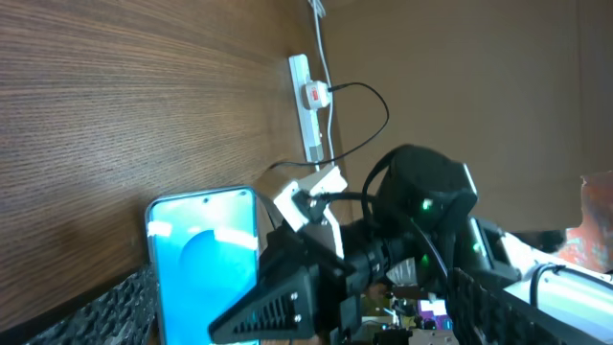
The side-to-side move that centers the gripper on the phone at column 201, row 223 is 6.6 centimetres left.
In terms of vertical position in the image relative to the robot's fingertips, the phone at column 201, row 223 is further up.
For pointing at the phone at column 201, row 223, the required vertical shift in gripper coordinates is down.
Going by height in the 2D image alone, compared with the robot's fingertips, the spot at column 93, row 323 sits lower.
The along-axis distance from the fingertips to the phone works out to 9.2 centimetres.
